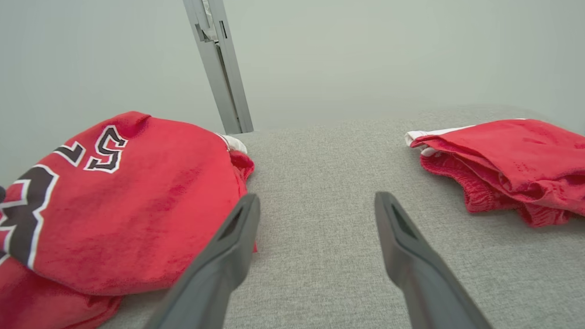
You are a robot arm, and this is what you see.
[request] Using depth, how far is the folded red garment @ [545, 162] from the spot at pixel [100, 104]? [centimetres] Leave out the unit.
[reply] 87
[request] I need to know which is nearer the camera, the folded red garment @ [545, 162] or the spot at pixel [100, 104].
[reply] folded red garment @ [545, 162]
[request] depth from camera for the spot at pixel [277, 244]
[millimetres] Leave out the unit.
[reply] 230
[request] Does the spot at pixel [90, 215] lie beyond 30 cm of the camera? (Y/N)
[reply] N
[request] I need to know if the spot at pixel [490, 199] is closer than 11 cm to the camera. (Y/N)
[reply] N
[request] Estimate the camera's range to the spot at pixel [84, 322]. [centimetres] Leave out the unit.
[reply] 18
